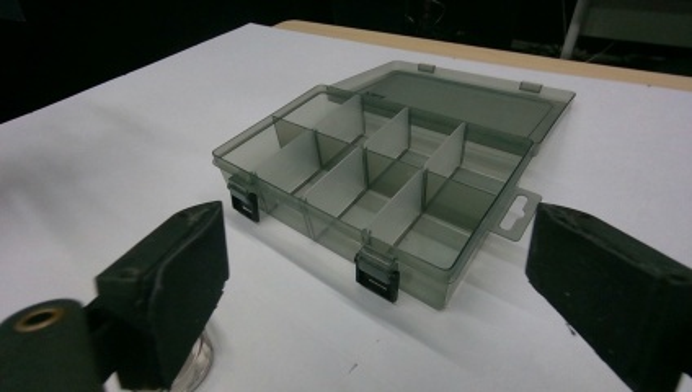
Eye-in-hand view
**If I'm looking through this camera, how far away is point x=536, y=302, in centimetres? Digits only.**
19.7

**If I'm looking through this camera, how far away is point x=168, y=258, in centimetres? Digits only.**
6.1

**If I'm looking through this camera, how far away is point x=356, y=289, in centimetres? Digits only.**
21.6

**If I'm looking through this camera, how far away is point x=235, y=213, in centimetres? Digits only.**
27.7

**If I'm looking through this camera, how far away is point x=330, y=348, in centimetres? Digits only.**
19.1

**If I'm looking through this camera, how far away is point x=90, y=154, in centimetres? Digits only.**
36.6

